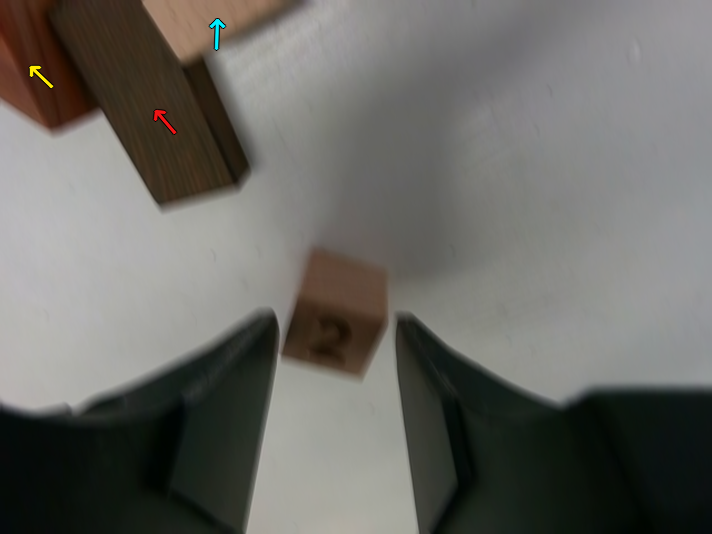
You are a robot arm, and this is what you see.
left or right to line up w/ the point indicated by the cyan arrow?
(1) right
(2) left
2
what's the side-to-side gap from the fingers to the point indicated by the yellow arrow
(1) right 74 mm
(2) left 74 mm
2
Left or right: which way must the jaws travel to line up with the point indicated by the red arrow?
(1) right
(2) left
2
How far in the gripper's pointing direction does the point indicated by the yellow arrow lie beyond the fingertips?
25 mm
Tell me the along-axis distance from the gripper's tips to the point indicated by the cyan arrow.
20 mm
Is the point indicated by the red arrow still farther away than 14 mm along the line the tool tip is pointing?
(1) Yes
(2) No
1
